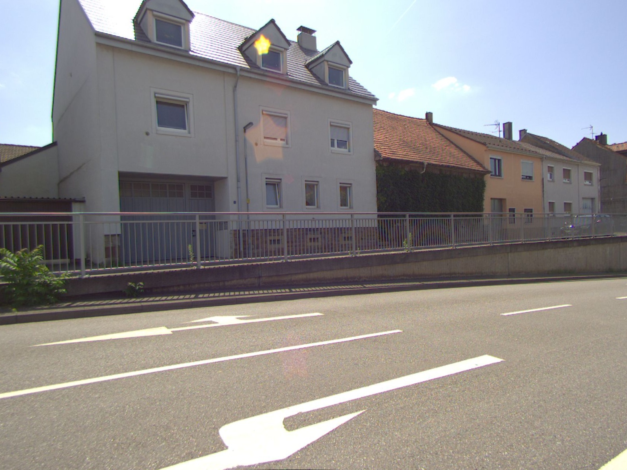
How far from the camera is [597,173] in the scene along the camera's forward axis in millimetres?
50352

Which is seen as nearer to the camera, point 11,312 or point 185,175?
point 11,312

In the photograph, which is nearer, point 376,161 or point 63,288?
point 63,288

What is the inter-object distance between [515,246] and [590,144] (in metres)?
44.0

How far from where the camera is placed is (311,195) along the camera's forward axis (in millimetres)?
19471

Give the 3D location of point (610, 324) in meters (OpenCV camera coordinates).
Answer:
(5.60, 1.62, 7.55)

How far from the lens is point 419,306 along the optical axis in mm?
8836

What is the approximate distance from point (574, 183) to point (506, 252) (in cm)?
2740

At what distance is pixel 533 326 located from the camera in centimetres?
711

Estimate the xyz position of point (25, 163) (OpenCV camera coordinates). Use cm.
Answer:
(-1429, -338, 1851)

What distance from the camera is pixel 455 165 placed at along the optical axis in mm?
25273

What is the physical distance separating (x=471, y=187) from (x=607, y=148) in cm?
3473

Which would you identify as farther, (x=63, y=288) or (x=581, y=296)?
(x=581, y=296)

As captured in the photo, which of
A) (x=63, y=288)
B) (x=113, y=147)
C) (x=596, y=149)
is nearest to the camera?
(x=63, y=288)

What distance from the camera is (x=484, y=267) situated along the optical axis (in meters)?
16.2

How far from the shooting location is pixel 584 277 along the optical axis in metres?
17.8

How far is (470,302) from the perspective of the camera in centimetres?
957

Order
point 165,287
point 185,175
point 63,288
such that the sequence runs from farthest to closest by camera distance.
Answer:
point 185,175, point 165,287, point 63,288

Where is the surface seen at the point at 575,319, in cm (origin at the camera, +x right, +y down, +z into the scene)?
(515, 160, 784)

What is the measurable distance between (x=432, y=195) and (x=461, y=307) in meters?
16.6

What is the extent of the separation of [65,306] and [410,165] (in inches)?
790

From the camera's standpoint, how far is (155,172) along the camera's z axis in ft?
47.0

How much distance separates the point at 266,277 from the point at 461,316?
4865 millimetres
